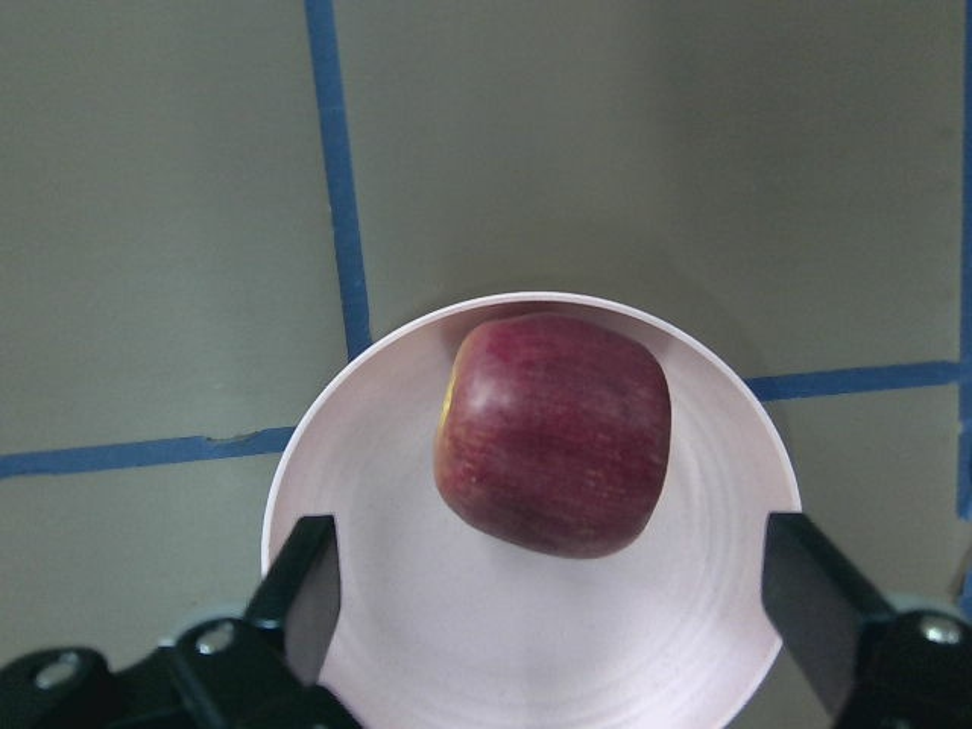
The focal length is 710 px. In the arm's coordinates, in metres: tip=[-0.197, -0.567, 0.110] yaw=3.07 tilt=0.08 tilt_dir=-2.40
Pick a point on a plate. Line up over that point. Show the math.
Plate: at (467, 631)
Spot straight below the gripper: (535, 479)
Gap right in the picture ~ -0.023 m
Gap up in the picture ~ -0.088 m
Picture right, in the arm's axes = (cos(yaw), sin(yaw)) = (cos(3.07), sin(3.07)) = (-0.997, 0.072)
Picture up, in the arm's axes = (-sin(yaw), cos(yaw)) = (-0.072, -0.997)
Move = gap right * picture right + gap up * picture up = -0.023 * (-0.997, 0.072) + (-0.088) * (-0.072, -0.997) = (0.029, 0.086) m
Goal = tip + move = (-0.197, -0.567) + (0.029, 0.086) = (-0.168, -0.481) m
Length of the move = sqrt(0.029**2 + 0.086**2) = 0.091 m
Lined up to begin with (within 0.02 m)? 0.091 >= 0.02, so no
